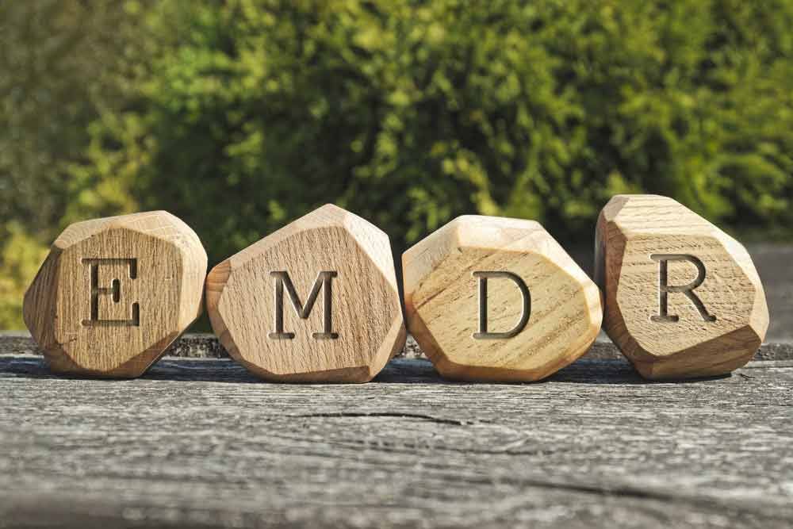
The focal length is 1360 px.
What's the depth to the wooden block at pixel (497, 300) in centimetres? Answer in JSON.
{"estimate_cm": 36.6}
What is the distance between the wooden block at pixel (497, 300) and the light wood block at pixel (311, 301), measured point to point in centimetres? Answer in JSON.
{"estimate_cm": 5.0}
Guess how far the light wood block at pixel (311, 301) is from the lens. [centimetres] Answer in JSON.
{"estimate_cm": 36.5}
I need to know: is point (725, 367) over 67 cm from the camera? Answer in JSON.
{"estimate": false}
What is the depth value of point (687, 373) in centimetres? Answer in JSON.
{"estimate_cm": 37.6}
